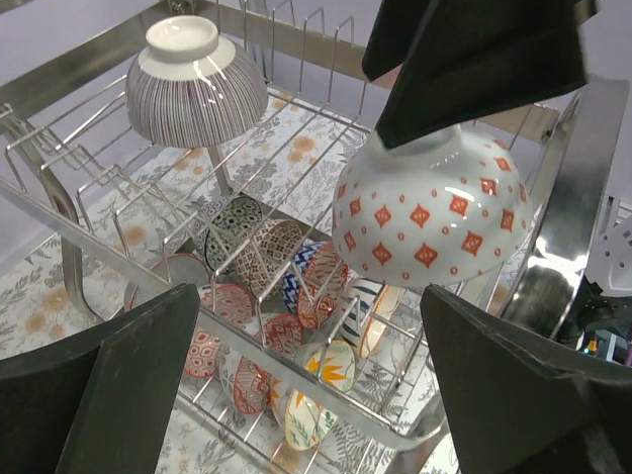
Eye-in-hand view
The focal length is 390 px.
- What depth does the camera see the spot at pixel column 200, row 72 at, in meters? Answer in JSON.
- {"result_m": 0.275}
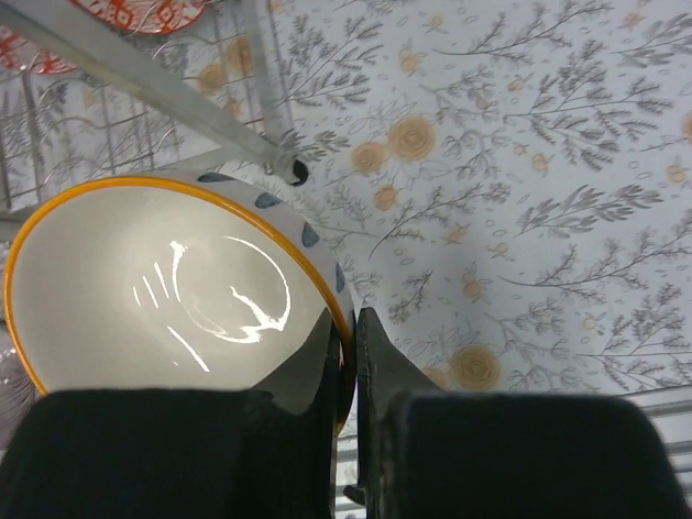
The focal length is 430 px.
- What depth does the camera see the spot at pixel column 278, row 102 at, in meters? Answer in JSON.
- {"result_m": 0.401}
